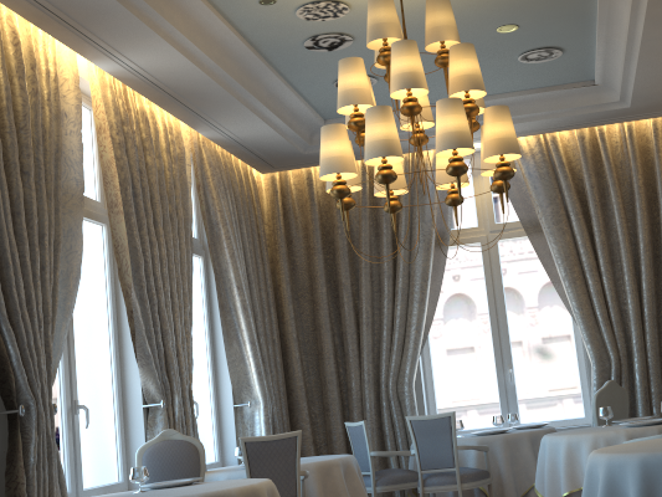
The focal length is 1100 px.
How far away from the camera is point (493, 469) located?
10.5 metres

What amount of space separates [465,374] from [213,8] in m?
11.9

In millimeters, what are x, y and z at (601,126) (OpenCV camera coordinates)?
(3067, -1386, 12274)

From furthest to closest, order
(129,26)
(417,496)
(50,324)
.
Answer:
(417,496) → (129,26) → (50,324)

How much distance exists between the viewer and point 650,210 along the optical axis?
12147mm

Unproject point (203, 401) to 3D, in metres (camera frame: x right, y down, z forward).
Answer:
(-1.33, 1.60, 11.68)

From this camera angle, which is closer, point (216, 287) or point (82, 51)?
point (82, 51)

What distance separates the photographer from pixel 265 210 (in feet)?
43.3

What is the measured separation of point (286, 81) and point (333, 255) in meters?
3.06

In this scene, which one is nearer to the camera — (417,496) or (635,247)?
(417,496)

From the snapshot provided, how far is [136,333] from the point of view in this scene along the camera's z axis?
9.01 m

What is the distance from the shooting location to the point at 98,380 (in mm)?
9405

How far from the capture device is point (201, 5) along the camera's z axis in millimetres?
8182

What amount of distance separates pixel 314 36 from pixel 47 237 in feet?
9.67

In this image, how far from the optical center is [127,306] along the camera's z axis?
914 centimetres

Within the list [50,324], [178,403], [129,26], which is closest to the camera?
[50,324]

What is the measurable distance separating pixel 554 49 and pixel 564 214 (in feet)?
8.43

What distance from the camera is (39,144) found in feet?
25.3

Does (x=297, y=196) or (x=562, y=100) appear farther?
(x=297, y=196)

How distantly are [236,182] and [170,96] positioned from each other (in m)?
2.44

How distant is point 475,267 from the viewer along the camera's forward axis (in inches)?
757

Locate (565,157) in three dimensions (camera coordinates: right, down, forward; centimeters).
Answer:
(266, -104, 1233)

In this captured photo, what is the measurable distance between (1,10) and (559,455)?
5389 mm
